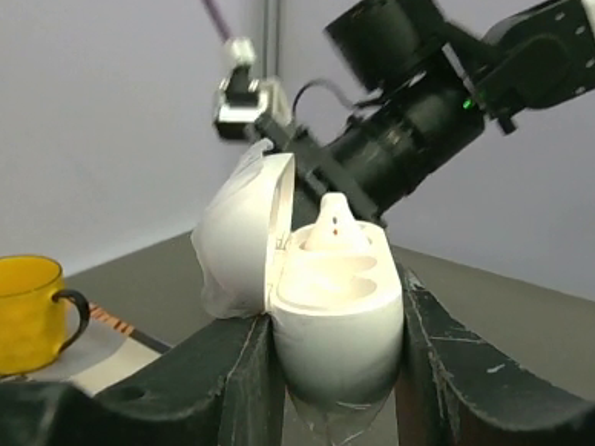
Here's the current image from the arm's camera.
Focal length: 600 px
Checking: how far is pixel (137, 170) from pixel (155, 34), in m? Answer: That's roughly 0.191 m.
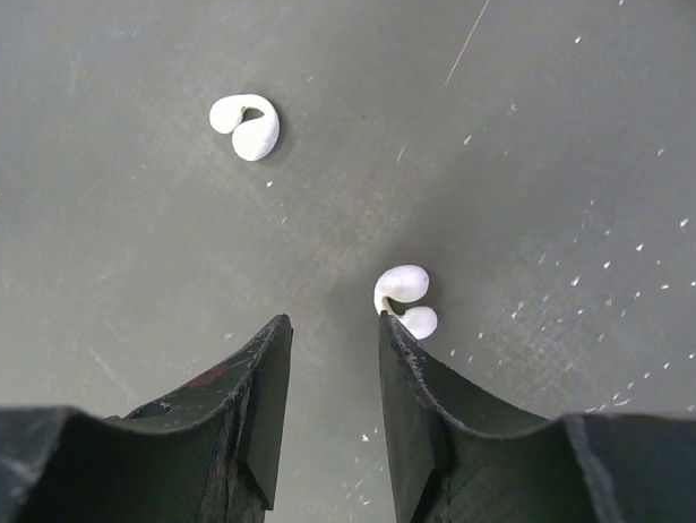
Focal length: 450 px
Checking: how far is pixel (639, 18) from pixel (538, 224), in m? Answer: That's roughly 0.074 m.
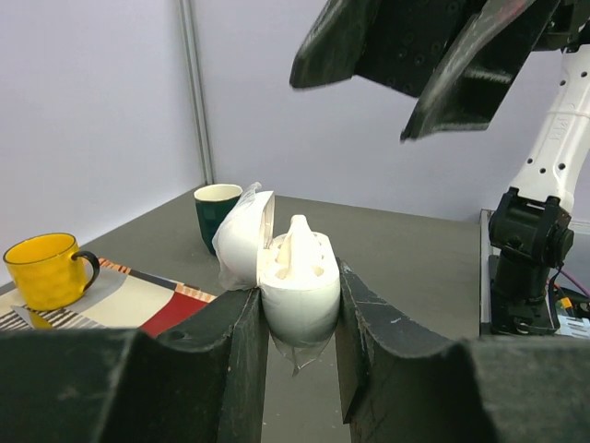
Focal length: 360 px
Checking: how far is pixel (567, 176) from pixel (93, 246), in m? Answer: That's roughly 0.772 m.
